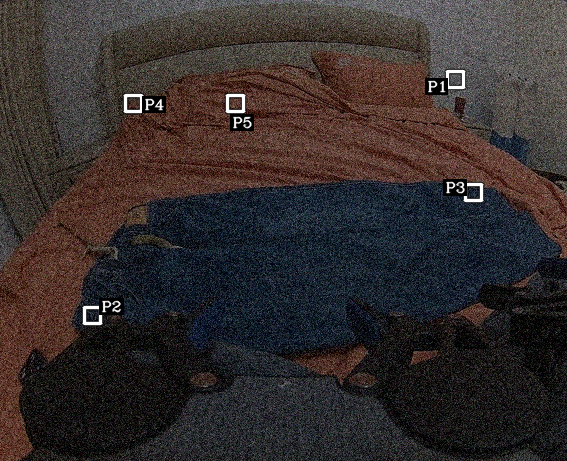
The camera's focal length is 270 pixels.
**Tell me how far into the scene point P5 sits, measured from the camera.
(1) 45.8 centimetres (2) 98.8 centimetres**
2

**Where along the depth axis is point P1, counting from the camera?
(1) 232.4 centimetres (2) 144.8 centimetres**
2

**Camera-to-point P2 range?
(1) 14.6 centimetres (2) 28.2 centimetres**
2

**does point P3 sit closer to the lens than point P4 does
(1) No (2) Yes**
2

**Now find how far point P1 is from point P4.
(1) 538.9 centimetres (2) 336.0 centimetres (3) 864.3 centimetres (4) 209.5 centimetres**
4

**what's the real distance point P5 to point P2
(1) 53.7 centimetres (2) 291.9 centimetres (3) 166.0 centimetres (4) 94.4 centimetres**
4

